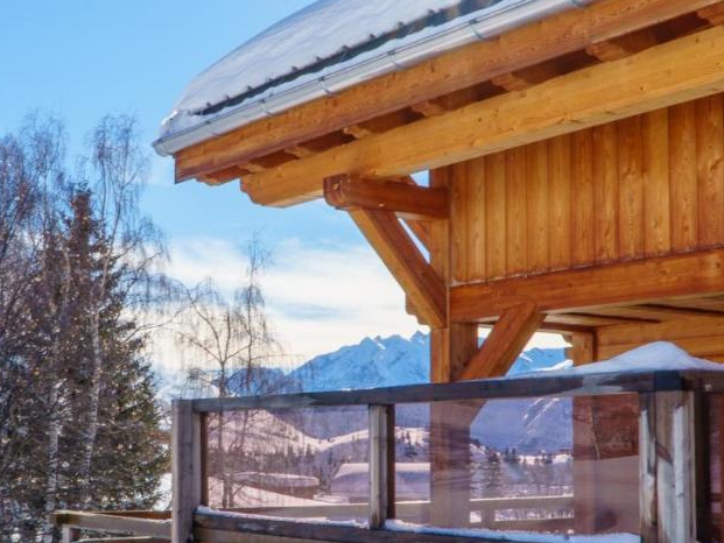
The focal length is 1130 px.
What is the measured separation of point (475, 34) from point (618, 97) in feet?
2.56

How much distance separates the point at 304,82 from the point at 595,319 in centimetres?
336

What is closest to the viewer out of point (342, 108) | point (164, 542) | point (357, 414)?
point (357, 414)

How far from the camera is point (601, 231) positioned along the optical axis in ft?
22.5

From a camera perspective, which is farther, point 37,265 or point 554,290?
point 37,265

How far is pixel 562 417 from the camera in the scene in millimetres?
5034

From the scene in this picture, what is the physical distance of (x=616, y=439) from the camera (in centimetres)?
456

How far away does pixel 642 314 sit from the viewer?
26.8 feet

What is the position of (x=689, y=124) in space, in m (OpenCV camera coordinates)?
(1.77, -0.80, 6.44)

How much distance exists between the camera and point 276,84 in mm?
6684

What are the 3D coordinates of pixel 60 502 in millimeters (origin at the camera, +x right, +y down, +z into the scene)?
(-4517, 3476, 16533)

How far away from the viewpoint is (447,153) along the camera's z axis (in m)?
6.64

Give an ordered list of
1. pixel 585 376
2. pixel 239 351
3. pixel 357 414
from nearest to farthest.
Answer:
pixel 585 376, pixel 357 414, pixel 239 351

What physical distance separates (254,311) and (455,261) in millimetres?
19056

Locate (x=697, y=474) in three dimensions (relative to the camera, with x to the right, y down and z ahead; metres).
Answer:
(1.14, 0.70, 4.04)

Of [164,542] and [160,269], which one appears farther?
[160,269]

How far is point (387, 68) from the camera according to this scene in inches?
233

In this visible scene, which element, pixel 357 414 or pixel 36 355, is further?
pixel 36 355

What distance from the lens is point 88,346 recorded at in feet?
58.0

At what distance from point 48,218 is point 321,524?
12.8m

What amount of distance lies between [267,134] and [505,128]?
61.8 inches

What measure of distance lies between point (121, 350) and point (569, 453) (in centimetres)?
1521

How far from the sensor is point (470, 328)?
309 inches
